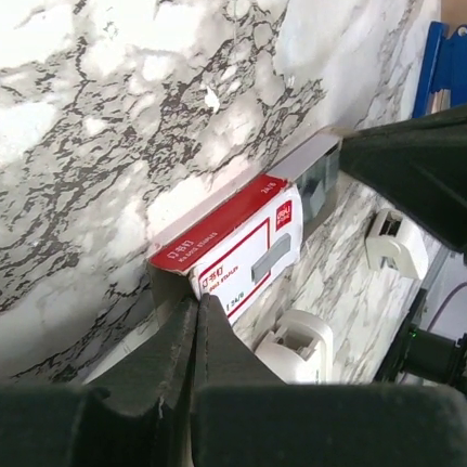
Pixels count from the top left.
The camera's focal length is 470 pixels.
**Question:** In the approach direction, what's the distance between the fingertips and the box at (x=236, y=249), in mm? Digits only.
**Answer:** 17

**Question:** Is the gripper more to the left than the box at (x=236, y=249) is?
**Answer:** yes

